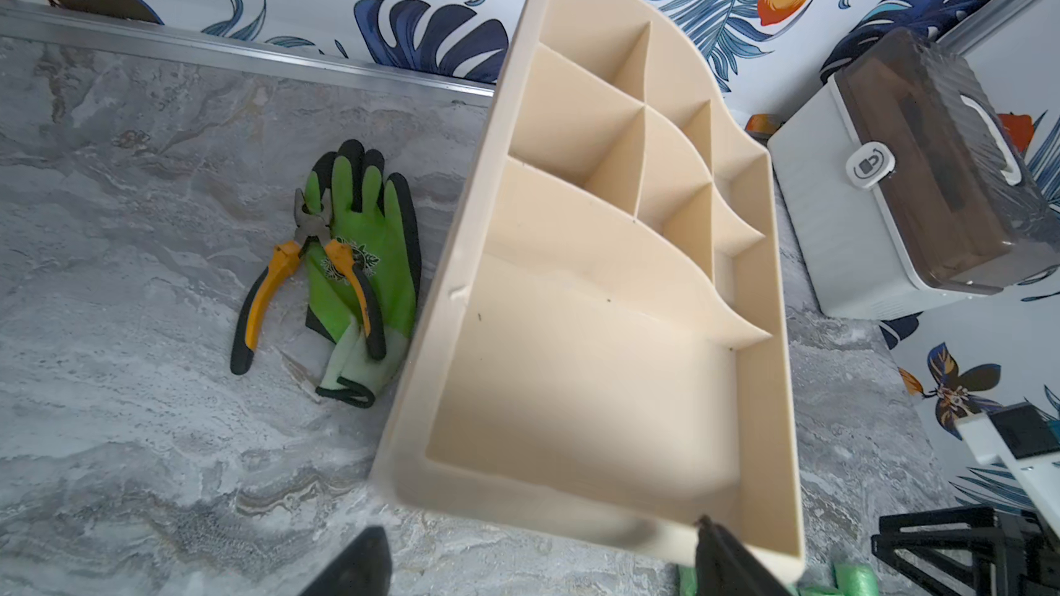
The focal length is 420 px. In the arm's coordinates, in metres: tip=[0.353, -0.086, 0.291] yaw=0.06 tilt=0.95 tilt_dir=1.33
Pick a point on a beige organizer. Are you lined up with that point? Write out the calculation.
Beige organizer: at (591, 414)
Going straight down, the gripper lands at: (541, 549)
Offset right in the picture ≈ 0.039 m
Offset up in the picture ≈ 0.042 m
Picture right, in the arm's axes = (cos(yaw), sin(yaw)) = (cos(0.06), sin(0.06)) = (0.998, 0.060)
Picture up, in the arm's axes = (-sin(yaw), cos(yaw)) = (-0.060, 0.998)
Move = offset right × picture right + offset up × picture up = 0.039 × (0.998, 0.060) + 0.042 × (-0.060, 0.998) = (0.036, 0.044) m
Target = tip + move = (0.353, -0.086) + (0.036, 0.044) = (0.389, -0.042) m
Length of the move = √(0.036² + 0.044²) = 0.057 m
Lined up (within 0.02 m)? 0.057 ≥ 0.02, so no
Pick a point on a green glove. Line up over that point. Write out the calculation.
Green glove: at (372, 223)
Going straight down, the gripper lands at: (541, 549)
Offset right in the picture ≈ -0.069 m
Offset up in the picture ≈ 0.241 m
Picture right, in the arm's axes = (cos(yaw), sin(yaw)) = (cos(0.06), sin(0.06)) = (0.998, 0.060)
Picture up, in the arm's axes = (-sin(yaw), cos(yaw)) = (-0.060, 0.998)
Move = offset right × picture right + offset up × picture up = -0.069 × (0.998, 0.060) + 0.241 × (-0.060, 0.998) = (-0.083, 0.236) m
Target = tip + move = (0.353, -0.086) + (-0.083, 0.236) = (0.270, 0.150) m
Length of the move = √((-0.083)² + 0.236²) = 0.250 m
Lined up to begin with (within 0.02 m)? 0.250 ≥ 0.02, so no
